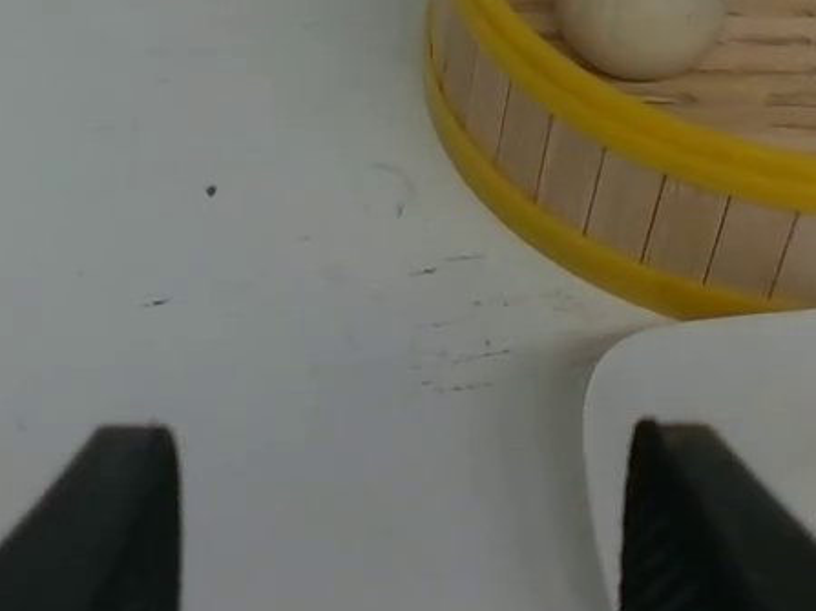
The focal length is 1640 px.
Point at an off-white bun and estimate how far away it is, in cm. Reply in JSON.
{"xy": [638, 8], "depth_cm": 50.4}
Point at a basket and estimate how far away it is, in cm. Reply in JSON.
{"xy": [694, 217], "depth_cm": 46.1}
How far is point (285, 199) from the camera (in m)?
0.510
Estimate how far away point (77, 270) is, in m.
0.483
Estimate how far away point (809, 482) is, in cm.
43.8
